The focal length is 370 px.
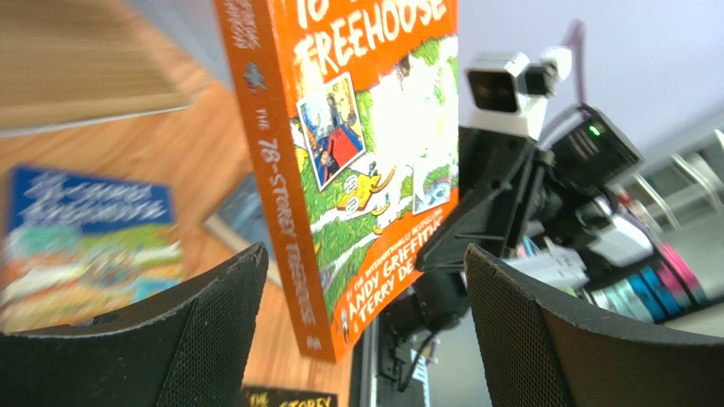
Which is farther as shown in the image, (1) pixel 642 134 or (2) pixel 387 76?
(1) pixel 642 134

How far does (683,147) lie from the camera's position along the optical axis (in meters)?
0.706

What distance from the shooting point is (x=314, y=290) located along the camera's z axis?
0.166 metres

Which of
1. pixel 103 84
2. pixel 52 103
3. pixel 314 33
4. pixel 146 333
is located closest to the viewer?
pixel 146 333

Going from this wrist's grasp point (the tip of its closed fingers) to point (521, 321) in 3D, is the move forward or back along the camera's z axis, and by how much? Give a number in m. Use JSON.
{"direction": "back", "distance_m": 0.055}

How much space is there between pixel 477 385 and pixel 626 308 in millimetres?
3464

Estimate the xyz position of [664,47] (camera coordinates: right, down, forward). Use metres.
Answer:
(0.505, -0.270, 0.616)

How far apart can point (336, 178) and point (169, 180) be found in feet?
1.228

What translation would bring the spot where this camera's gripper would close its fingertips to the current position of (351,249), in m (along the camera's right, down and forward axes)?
(-0.007, 0.002, 0.028)

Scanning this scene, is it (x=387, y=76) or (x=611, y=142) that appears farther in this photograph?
(x=611, y=142)

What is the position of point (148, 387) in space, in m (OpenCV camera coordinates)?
(-0.041, 0.034, 0.069)

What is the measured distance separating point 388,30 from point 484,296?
11.7 cm

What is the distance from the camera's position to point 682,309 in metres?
3.154

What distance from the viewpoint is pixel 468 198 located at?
0.252 m

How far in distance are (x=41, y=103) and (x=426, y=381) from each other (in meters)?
0.630

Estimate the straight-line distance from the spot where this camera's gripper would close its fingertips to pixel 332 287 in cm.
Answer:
3.3

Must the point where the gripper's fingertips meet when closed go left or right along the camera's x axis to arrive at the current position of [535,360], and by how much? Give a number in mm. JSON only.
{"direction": "right", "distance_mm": 41}

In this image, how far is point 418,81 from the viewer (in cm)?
18.7

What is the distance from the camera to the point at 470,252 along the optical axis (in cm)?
14.1

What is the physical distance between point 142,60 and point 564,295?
1.967ft

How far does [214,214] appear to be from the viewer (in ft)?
1.457

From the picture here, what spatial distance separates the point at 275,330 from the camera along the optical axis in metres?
0.449

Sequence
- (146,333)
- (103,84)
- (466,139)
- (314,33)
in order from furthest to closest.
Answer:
(103,84), (466,139), (314,33), (146,333)

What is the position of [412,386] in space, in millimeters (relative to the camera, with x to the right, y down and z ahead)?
(72, 283, 575)

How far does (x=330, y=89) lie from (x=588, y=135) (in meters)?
0.254

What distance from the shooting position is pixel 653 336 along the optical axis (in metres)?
0.061

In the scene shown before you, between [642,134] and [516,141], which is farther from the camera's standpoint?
[642,134]
